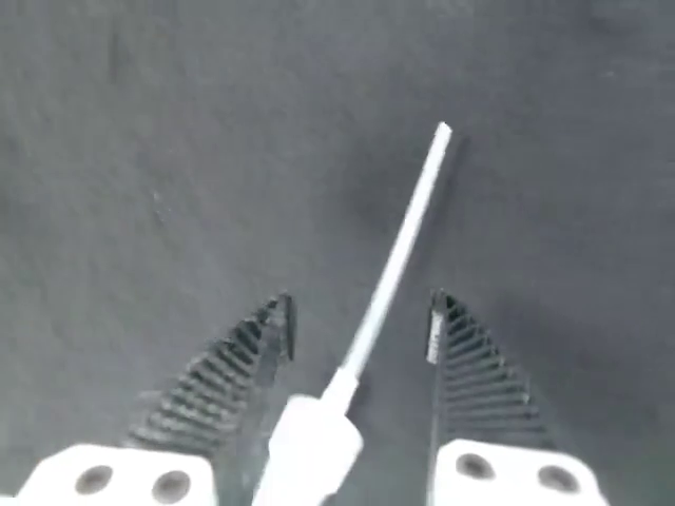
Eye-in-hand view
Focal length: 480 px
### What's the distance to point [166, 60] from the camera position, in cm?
14.7cm

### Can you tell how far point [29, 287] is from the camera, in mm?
155mm

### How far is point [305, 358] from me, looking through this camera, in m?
0.159m

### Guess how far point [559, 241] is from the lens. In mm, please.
153mm

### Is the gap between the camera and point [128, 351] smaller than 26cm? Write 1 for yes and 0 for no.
1

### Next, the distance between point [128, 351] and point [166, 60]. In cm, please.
9.4cm

